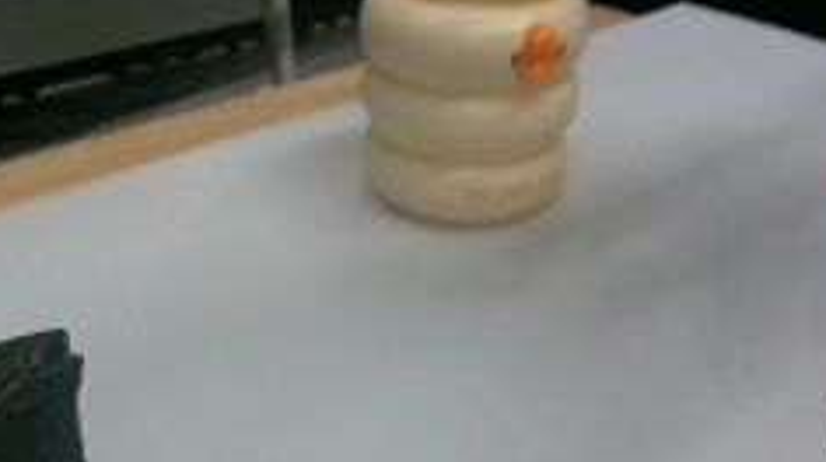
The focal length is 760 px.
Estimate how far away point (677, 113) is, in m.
0.46
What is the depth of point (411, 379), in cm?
28.2
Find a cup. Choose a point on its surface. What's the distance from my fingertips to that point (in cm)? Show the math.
Where the fingertips would meet: at (450, 386), depth ≈ 11.4 cm
Cup: at (474, 22), depth ≈ 30.4 cm
Ahead = object depth - fingertip depth = 30.4 - 11.4 = 19.0 cm
Right of the fingertips ≈ 2.6 cm
Down from the fingertips ≈ -13.3 cm
Distance = sqrt(ahead^2 + right^2 + down^2) = sqrt(19.0^2 + 2.6^2 + (-13.3)^2) = 23.3 cm
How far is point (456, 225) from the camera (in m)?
0.36
